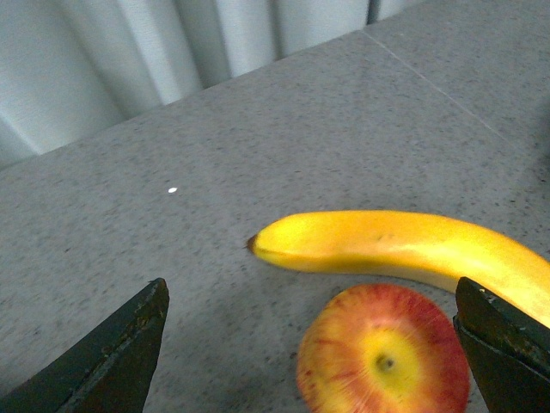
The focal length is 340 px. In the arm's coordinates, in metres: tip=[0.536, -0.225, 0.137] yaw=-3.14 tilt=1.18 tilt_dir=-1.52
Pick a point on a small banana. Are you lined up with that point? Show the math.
Small banana: pixel (395, 244)
Where the gripper would land if lowered straight down: (306, 337)
Error right in the picture ≈ 0.051 m
Error up in the picture ≈ 0.055 m
Picture right, in the arm's axes = (cos(yaw), sin(yaw)) = (cos(-3.14), sin(-3.14)) = (-1.000, -0.002)
Picture up, in the arm's axes = (-sin(yaw), cos(yaw)) = (0.002, -1.000)
Move = error right × picture right + error up × picture up = 0.051 × (-1.000, -0.002) + 0.055 × (0.002, -1.000) = (-0.051, -0.055) m
Goal = tip + move = (0.536, -0.225) + (-0.051, -0.055) = (0.485, -0.280) m
Distance to move = √((-0.051)² + (-0.055)²) = 0.075 m
Lined up (within 0.02 m)? 0.075 ≥ 0.02, so no
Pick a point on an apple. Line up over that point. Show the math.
Apple: pixel (385, 362)
Where the gripper would land if lowered straight down: (306, 337)
Error right in the picture ≈ 0.029 m
Error up in the picture ≈ -0.012 m
Picture right, in the arm's axes = (cos(yaw), sin(yaw)) = (cos(-3.14), sin(-3.14)) = (-1.000, -0.002)
Picture up, in the arm's axes = (-sin(yaw), cos(yaw)) = (0.002, -1.000)
Move = error right × picture right + error up × picture up = 0.029 × (-1.000, -0.002) + (-0.012) × (0.002, -1.000) = (-0.029, 0.012) m
Goal = tip + move = (0.536, -0.225) + (-0.029, 0.012) = (0.507, -0.213) m
Distance to move = √((-0.029)² + 0.012²) = 0.031 m
Lined up to begin with (within 0.02 m)? 0.031 ≥ 0.02, so no
